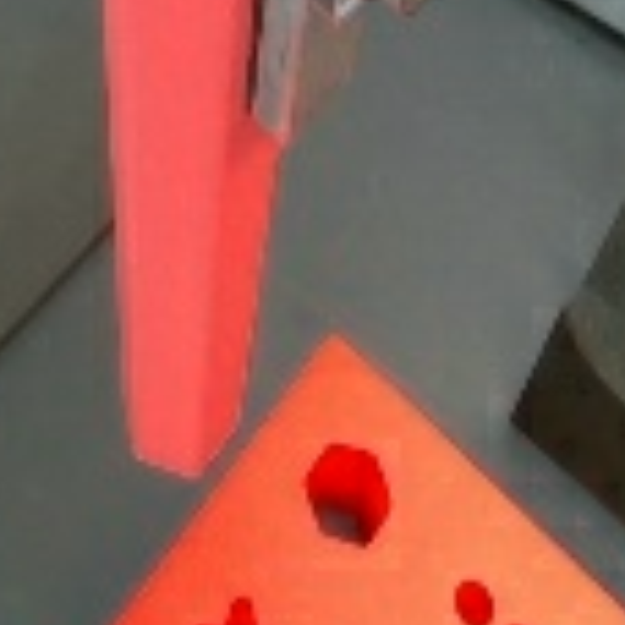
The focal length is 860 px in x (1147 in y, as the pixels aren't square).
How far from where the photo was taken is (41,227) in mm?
436

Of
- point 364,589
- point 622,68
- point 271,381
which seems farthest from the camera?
point 622,68

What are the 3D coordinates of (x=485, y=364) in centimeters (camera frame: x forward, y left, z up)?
(46.6, -8.6, -1.9)

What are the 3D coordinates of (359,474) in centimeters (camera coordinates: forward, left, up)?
(39.1, -1.9, -5.2)

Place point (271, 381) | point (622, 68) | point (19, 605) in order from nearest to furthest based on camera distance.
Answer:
1. point (19, 605)
2. point (271, 381)
3. point (622, 68)

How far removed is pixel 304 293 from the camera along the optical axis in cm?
47.0

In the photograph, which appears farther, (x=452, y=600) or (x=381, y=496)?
(x=381, y=496)

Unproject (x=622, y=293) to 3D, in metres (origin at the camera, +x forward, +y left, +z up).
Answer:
(0.480, -0.158, 0.009)

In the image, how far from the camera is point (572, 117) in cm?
54.6

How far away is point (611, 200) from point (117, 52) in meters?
0.428

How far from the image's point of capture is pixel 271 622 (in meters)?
0.345

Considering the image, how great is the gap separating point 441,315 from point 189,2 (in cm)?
35.8

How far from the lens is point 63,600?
15.19 inches

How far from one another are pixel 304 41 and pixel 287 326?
341mm

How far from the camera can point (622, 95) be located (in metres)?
0.559

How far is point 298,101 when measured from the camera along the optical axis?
0.131m

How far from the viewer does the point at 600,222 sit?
515 mm

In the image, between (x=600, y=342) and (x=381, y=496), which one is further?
(x=600, y=342)

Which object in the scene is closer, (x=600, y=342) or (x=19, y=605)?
(x=19, y=605)

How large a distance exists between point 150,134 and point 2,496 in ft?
0.937

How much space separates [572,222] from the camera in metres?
0.512

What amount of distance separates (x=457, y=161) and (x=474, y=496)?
18.9 cm

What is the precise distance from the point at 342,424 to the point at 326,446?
0.43 inches
